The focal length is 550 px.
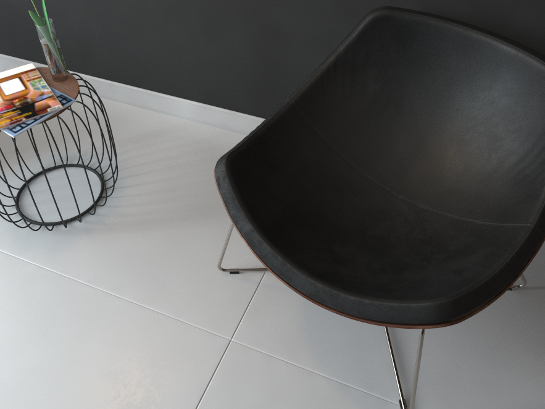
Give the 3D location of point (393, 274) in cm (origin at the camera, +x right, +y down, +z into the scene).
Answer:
(29, 17, 133)

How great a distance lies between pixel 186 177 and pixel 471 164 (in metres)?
1.02

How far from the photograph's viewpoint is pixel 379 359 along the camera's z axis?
5.05 feet

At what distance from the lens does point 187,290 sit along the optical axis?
1.69 m

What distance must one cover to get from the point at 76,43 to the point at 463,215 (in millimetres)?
1701

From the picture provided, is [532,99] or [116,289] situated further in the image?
[116,289]

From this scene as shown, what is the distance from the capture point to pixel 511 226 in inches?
50.9

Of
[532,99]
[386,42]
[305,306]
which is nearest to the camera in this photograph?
[532,99]

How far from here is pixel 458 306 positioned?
3.67ft

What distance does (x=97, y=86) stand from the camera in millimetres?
2346

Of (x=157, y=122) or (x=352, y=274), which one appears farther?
(x=157, y=122)

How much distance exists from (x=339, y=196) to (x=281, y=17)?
0.66 metres

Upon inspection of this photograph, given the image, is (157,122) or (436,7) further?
(157,122)

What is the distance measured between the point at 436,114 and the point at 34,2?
5.48ft

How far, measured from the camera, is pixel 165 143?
217 cm

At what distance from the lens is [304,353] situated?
1549 mm

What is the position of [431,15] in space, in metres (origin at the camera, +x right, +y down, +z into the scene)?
(0.44, -0.53, 1.49)

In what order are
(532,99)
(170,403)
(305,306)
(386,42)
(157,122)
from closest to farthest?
(532,99)
(170,403)
(386,42)
(305,306)
(157,122)

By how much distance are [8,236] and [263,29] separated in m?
1.11

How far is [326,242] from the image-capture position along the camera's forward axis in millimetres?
1435

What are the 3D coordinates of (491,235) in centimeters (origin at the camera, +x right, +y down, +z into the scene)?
(52, 7, 132)

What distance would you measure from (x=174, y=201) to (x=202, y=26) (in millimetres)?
640

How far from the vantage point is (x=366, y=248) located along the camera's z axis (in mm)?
1435
